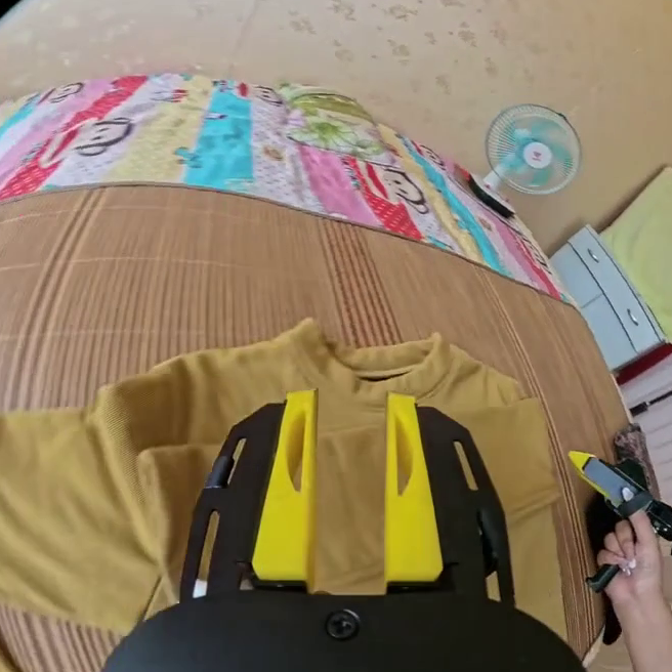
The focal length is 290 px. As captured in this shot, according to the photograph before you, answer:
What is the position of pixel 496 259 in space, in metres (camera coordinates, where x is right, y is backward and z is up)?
(0.377, -0.630, 0.199)

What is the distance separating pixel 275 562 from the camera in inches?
2.09

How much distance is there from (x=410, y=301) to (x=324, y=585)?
0.33 meters

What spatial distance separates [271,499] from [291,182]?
0.48 m

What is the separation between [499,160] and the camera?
0.84 metres

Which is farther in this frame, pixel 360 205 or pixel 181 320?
pixel 360 205

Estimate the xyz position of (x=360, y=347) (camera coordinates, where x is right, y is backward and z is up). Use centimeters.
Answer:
(2.4, -29.0, -1.1)

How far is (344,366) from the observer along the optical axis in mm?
258

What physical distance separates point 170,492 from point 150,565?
0.06 m

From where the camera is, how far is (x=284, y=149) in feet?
1.73

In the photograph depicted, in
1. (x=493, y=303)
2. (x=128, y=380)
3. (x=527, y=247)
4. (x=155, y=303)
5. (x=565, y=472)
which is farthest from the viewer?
(x=527, y=247)

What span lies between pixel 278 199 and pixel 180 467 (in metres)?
0.36

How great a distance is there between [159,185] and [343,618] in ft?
1.40

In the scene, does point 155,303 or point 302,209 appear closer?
point 155,303

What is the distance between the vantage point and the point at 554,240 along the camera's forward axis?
1.47 m

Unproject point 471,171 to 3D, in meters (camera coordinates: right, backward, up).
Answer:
(0.562, -1.097, 0.745)

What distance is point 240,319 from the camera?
24.9 cm

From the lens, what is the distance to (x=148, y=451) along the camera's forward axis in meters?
0.13

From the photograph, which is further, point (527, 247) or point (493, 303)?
point (527, 247)

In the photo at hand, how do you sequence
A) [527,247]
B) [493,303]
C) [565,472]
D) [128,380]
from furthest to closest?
[527,247], [493,303], [565,472], [128,380]

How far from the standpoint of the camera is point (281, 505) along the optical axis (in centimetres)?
6.8

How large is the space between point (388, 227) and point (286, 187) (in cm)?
17.4

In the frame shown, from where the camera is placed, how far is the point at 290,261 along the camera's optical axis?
1.048 feet
